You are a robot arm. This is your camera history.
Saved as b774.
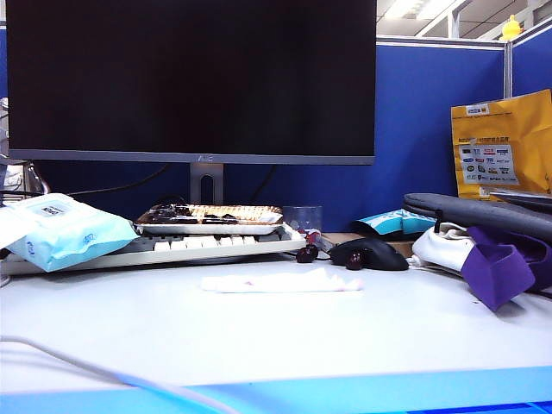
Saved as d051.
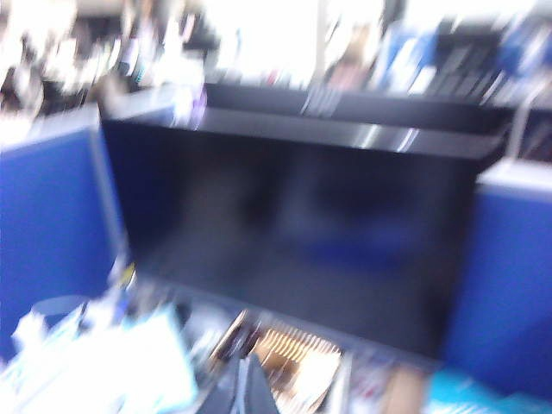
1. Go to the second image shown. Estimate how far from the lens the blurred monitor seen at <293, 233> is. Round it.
26 inches
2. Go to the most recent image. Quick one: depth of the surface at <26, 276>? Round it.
36 inches
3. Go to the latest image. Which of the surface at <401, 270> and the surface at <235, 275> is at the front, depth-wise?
the surface at <401, 270>
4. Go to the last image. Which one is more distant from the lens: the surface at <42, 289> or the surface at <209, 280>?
the surface at <42, 289>
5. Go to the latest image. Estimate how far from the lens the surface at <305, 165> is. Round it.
23 inches
